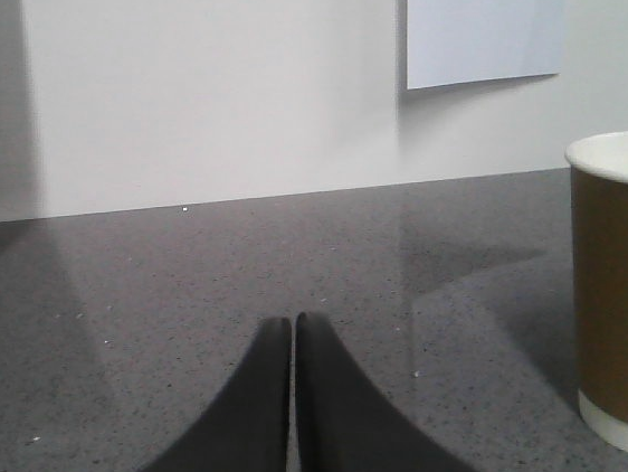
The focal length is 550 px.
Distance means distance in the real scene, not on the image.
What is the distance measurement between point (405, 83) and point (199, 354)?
413 mm

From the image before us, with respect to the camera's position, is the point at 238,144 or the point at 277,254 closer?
the point at 277,254

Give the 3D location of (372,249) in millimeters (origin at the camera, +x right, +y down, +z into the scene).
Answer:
(52, 12, 490)

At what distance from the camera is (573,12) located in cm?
61.6

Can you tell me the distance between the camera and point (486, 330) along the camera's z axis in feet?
1.168

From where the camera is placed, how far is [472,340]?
34.6 cm

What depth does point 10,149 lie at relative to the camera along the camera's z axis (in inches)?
24.61

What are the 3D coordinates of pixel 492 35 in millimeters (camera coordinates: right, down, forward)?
(191, -216, 596)

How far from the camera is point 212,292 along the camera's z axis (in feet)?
1.417

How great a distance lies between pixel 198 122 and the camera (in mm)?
630

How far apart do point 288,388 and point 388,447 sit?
29 mm

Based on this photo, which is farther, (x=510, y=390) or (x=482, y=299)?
(x=482, y=299)

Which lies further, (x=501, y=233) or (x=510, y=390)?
(x=501, y=233)

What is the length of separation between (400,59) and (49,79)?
392mm

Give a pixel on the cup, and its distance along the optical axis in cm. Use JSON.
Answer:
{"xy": [617, 303], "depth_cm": 23.9}

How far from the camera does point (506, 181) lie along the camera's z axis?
645 mm

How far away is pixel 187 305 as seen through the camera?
41.4 cm

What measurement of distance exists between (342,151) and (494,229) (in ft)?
0.706
